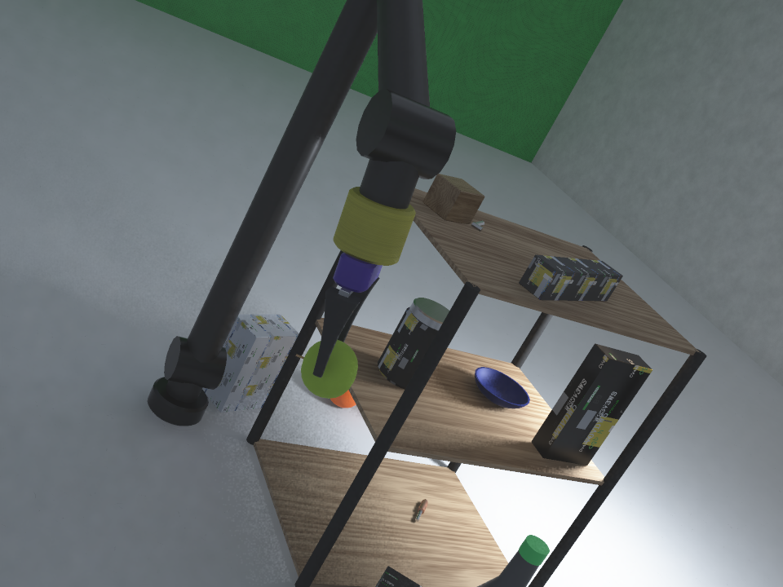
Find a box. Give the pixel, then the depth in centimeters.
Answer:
(569, 279), 112.4 centimeters

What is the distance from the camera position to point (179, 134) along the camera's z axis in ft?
8.562

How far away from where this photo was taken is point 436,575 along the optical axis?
4.431 feet

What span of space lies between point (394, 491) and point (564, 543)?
299 millimetres

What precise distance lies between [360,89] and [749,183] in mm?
1920

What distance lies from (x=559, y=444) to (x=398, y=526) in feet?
1.003

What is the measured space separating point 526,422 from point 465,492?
0.286 meters

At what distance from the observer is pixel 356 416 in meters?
1.671

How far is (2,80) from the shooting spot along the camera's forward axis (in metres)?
2.333

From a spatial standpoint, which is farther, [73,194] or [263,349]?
[73,194]

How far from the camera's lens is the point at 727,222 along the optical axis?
12.236ft

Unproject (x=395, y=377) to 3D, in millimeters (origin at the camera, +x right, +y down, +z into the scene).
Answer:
(6, 120, 1269)

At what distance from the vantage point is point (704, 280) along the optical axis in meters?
3.759

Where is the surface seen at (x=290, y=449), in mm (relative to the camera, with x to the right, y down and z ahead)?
(-167, 259, 1462)

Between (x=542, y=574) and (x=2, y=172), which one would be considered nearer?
(x=542, y=574)

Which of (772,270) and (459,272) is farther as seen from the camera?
(772,270)

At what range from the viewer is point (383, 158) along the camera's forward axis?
875 mm

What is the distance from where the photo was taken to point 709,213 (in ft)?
12.554
